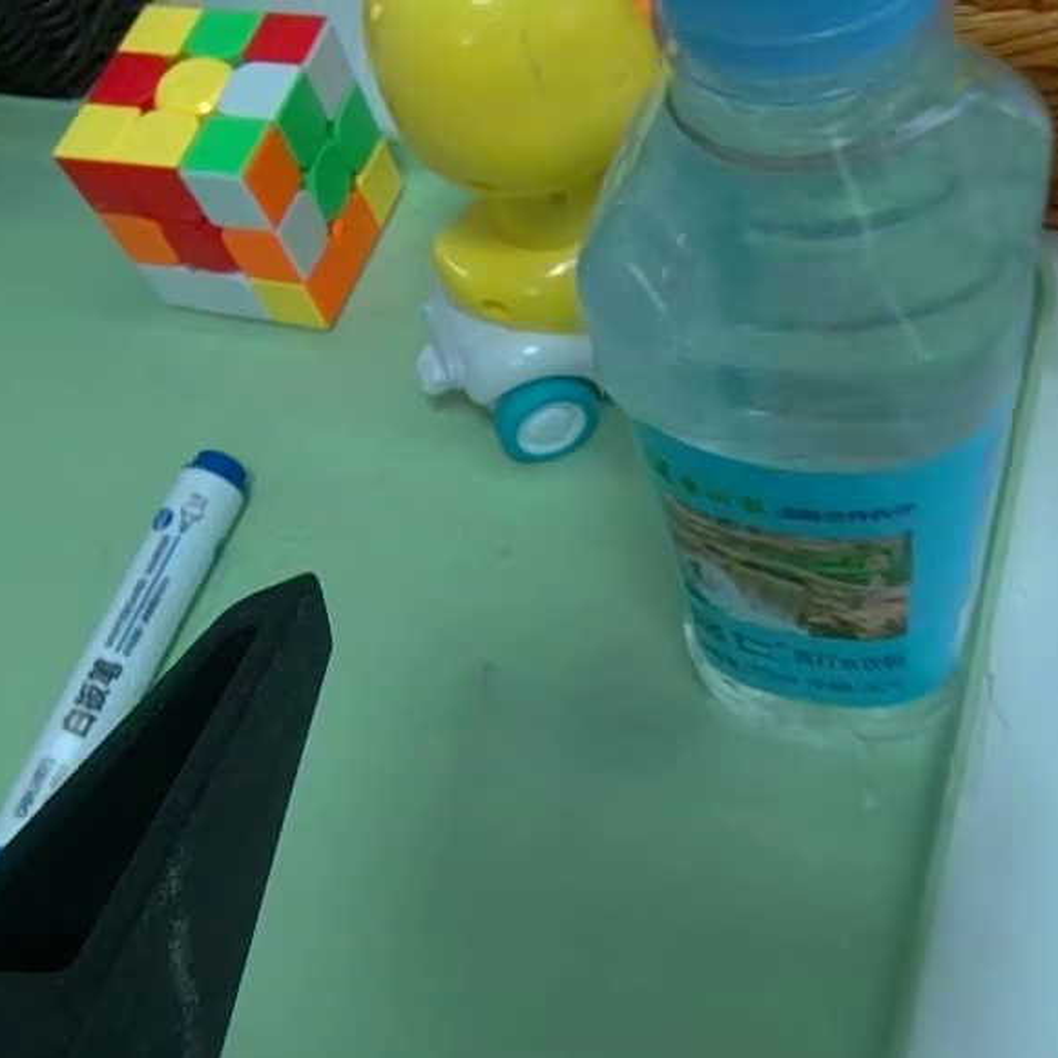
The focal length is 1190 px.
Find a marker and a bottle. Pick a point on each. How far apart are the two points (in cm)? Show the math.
Marker: at (196, 517), depth ≈ 28.3 cm
Bottle: at (812, 258), depth ≈ 13.7 cm
Difference in the image plane ≈ 13.0 cm
Depth difference = 28.3 − 13.7 = 14.6 cm
Straight-line distance = √(difference in the image plane² + depth difference²) = √(13.0² + 14.6²) = 19.5 cm
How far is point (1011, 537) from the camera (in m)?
0.275
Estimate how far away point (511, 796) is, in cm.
25.7
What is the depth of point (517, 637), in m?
0.275
